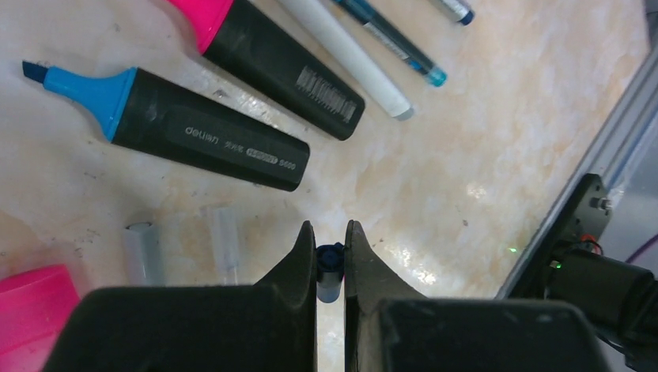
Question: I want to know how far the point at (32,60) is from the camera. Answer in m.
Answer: Approximately 0.110 metres

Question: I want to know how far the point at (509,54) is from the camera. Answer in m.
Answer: Approximately 0.228 metres

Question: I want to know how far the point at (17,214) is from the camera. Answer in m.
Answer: Approximately 0.115 metres

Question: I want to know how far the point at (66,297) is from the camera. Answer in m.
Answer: Approximately 0.118 metres

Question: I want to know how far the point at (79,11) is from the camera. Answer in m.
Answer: Approximately 0.113 metres

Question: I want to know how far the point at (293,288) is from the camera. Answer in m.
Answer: Approximately 0.080 metres

